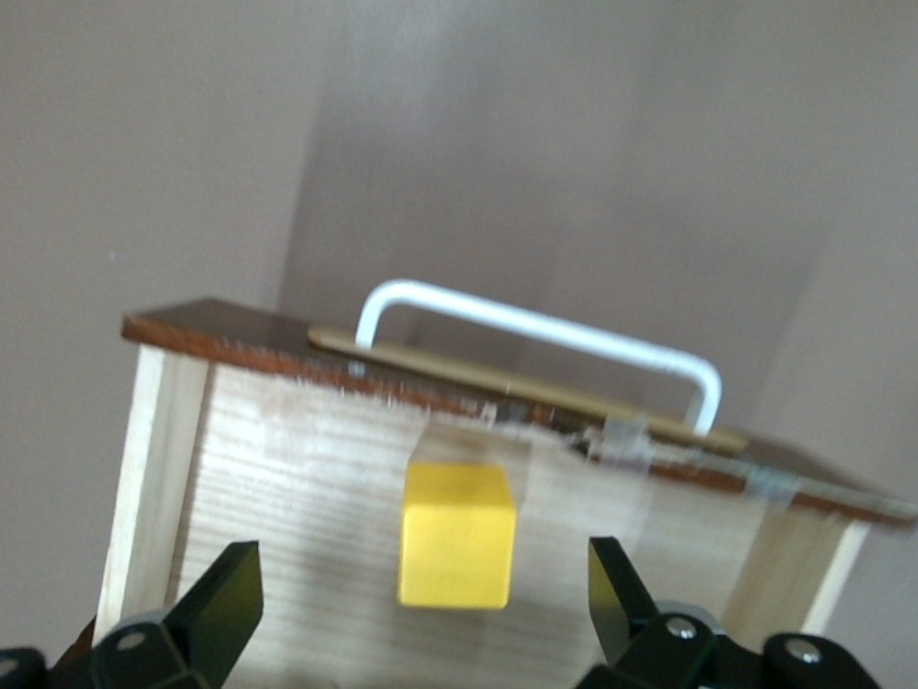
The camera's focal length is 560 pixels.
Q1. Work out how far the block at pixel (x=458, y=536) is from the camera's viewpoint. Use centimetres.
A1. 23.5 centimetres.

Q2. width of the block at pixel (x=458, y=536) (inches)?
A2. 1.9 inches.

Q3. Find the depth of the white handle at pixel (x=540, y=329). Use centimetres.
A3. 23.8 centimetres.

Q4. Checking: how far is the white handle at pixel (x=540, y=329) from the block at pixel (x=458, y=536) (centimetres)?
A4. 9.5 centimetres.

